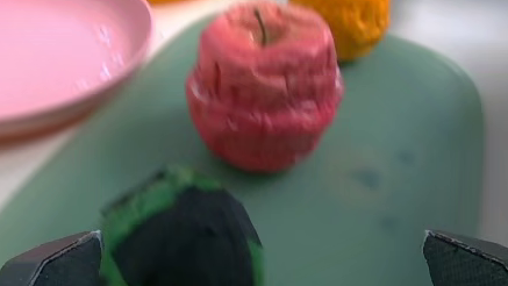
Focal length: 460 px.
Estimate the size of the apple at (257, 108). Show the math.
Real size: about 7.9 cm
Edges: (238, 168), (291, 5)
Apparent size = sqrt((291 - 238)^2 + (168 - 5)^2) = 171 px
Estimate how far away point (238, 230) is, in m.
0.15
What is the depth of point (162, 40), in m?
0.33
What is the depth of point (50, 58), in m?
0.30
